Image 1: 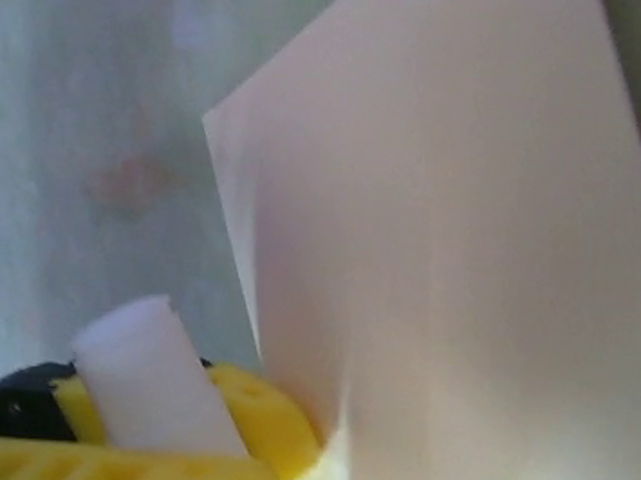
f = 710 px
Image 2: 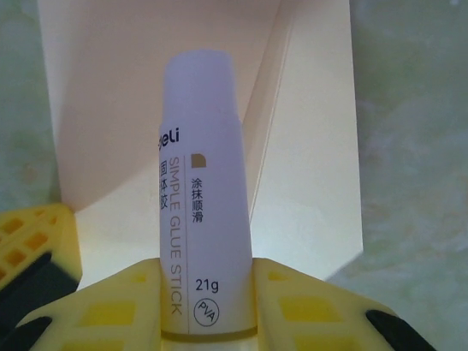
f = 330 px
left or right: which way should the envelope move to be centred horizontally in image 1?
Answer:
left
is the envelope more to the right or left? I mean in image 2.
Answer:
left
